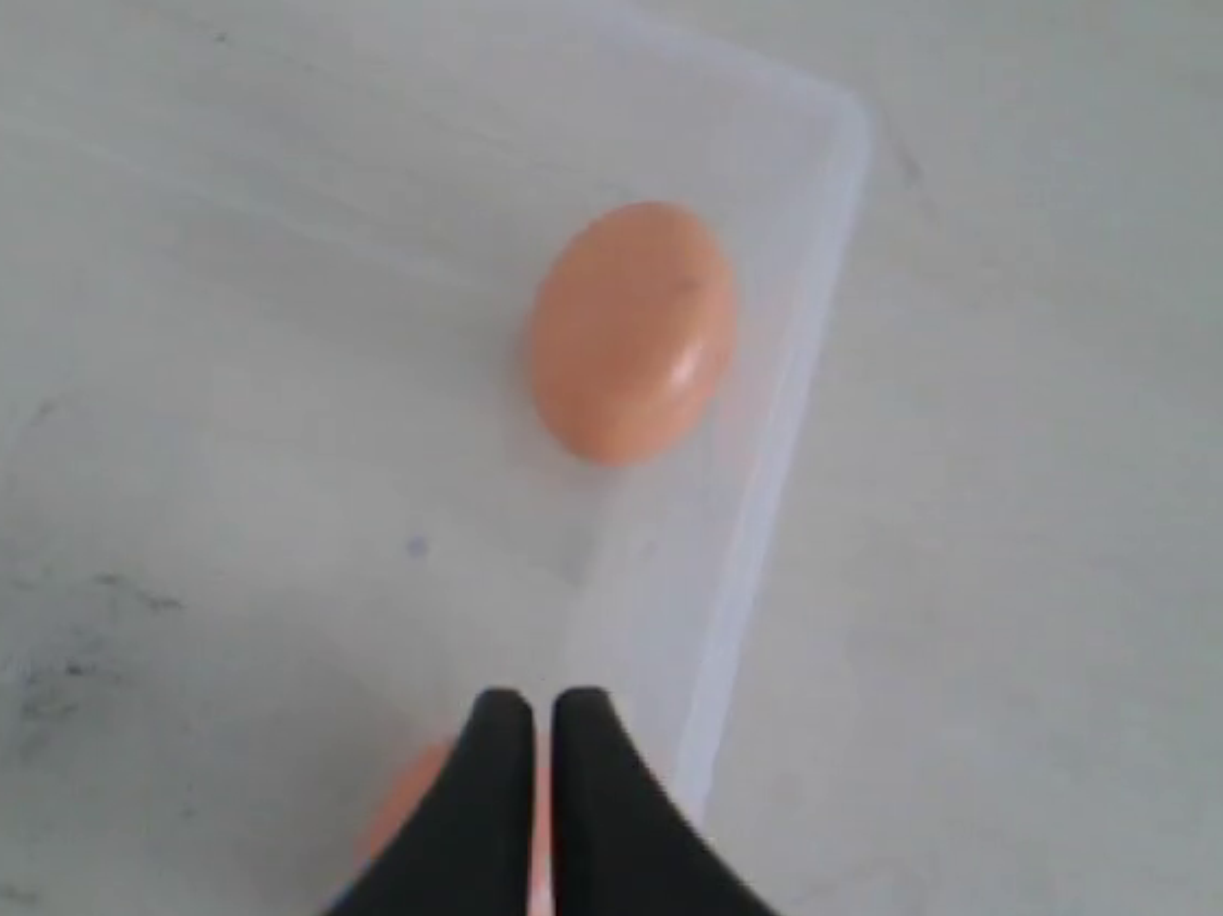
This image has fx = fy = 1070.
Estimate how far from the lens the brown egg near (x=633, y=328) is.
~21.0 centimeters

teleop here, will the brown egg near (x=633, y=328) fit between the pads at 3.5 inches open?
yes

